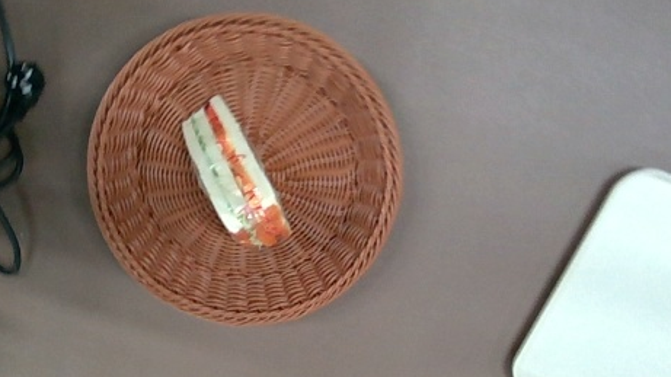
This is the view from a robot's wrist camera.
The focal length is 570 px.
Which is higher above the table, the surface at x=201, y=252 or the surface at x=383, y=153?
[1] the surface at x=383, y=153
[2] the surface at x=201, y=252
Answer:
1
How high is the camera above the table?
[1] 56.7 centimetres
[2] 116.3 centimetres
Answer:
1
